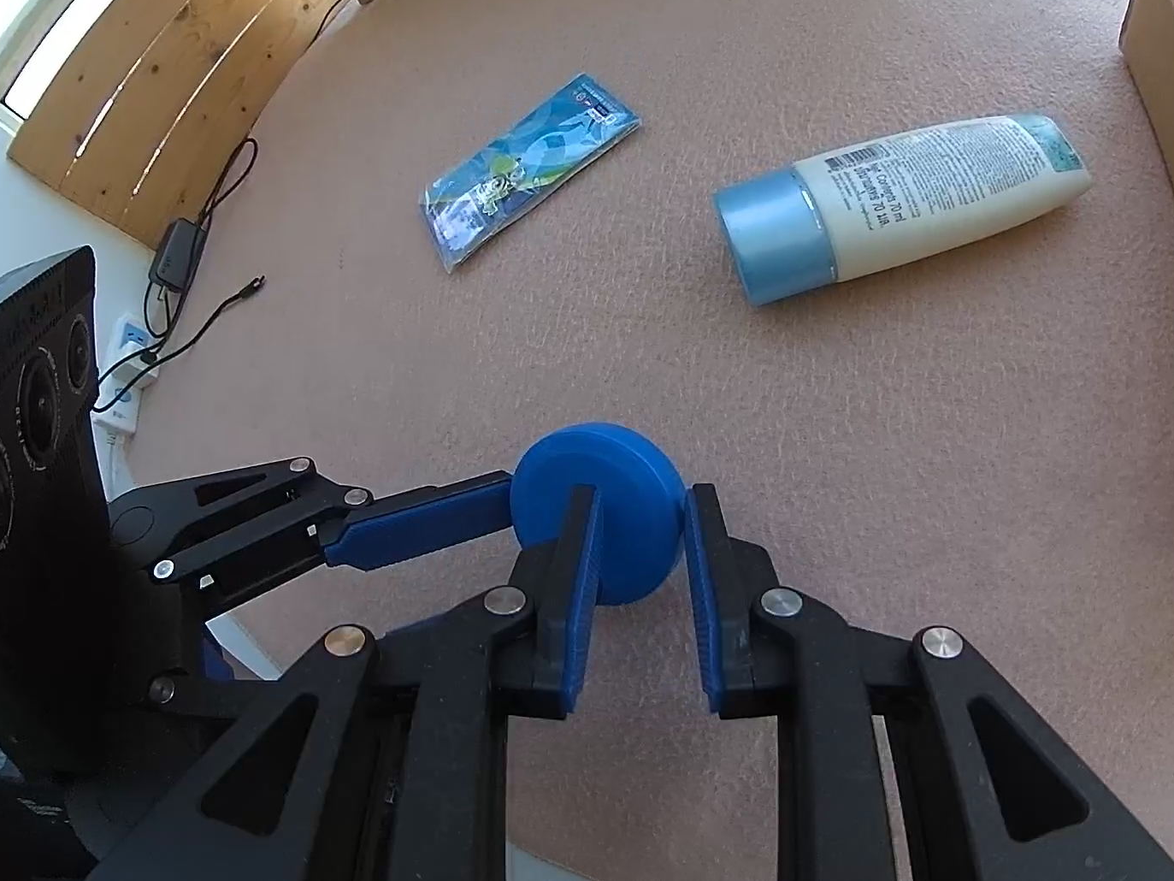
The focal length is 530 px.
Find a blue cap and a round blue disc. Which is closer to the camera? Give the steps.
Blue cap: pixel (774, 227), depth: about 15.1 cm
Round blue disc: pixel (640, 487), depth: about 12.3 cm
Compare the depths: 12.3 < 15.1
Closer to the camera: round blue disc
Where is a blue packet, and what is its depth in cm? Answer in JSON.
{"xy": [479, 197], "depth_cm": 22.8}
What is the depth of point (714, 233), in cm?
18.9
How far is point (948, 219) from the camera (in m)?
0.139
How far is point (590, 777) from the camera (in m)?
0.137
